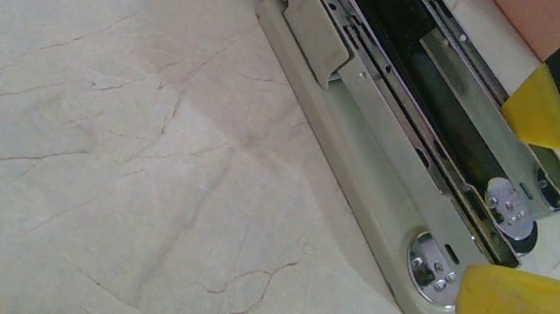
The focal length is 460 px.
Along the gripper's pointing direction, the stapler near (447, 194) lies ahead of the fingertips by 67 mm.
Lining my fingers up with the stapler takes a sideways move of 80 mm right.
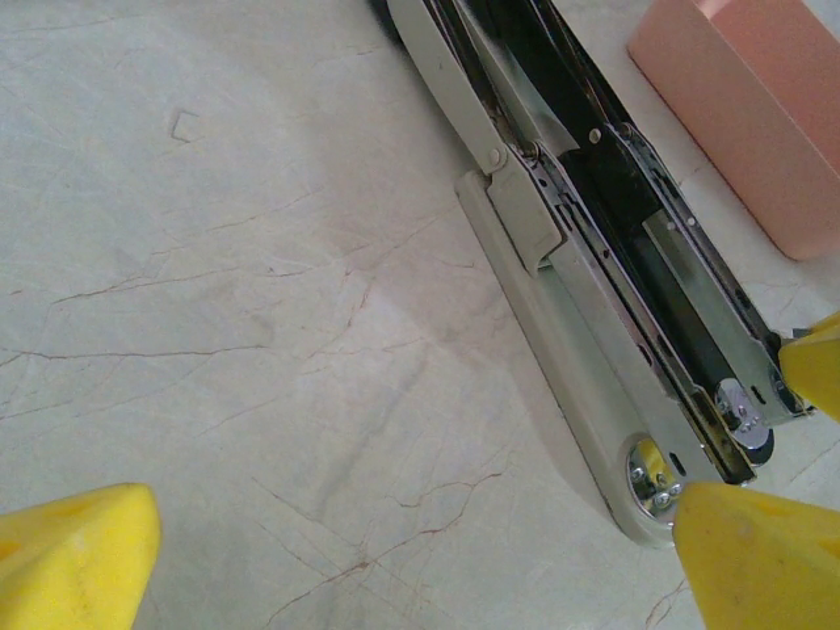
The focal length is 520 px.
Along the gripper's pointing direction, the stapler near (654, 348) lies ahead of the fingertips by 83 mm.
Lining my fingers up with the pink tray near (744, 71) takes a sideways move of 167 mm right.
